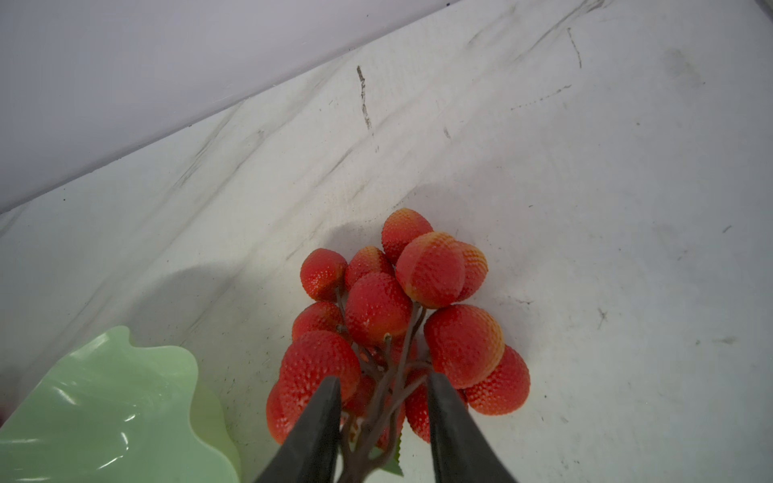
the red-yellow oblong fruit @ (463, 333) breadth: 3.7 centimetres
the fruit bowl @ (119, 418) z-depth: 23.2 centimetres
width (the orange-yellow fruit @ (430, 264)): 3.5 centimetres
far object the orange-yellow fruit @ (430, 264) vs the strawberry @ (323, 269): The strawberry
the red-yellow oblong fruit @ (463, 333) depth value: 13.3 centimetres
